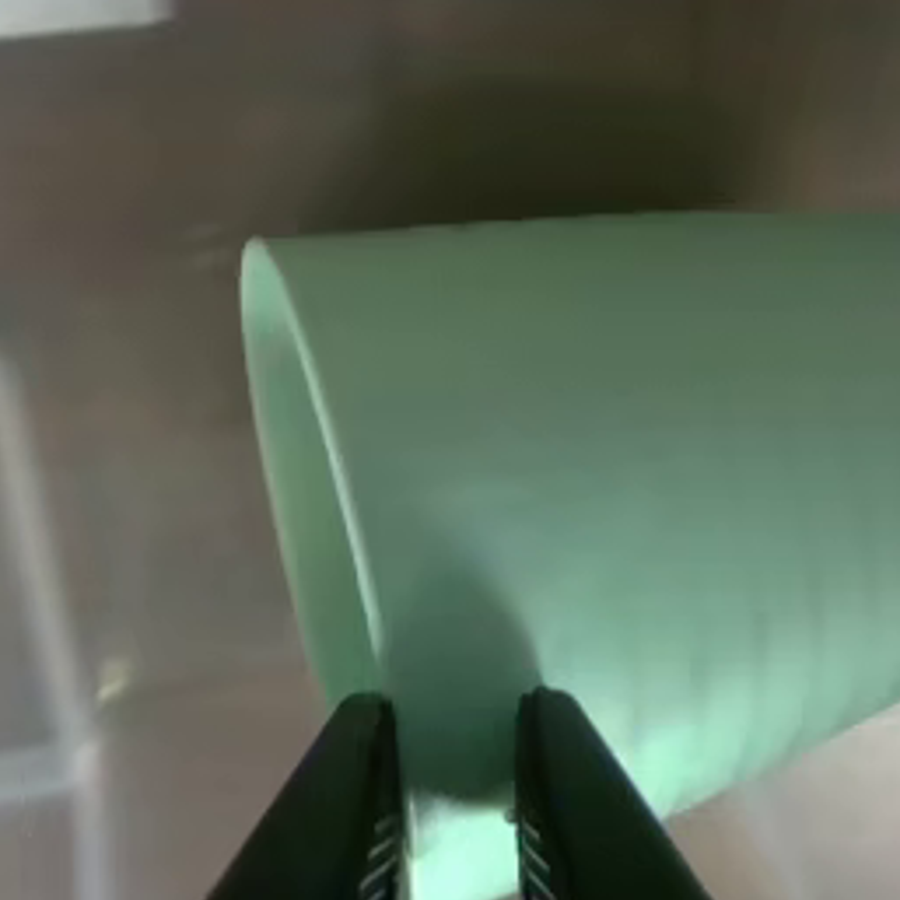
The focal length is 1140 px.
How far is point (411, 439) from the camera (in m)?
0.101
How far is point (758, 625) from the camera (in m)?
0.111
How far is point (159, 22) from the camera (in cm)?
14.3
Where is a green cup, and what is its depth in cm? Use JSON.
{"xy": [681, 467], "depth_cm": 10.9}
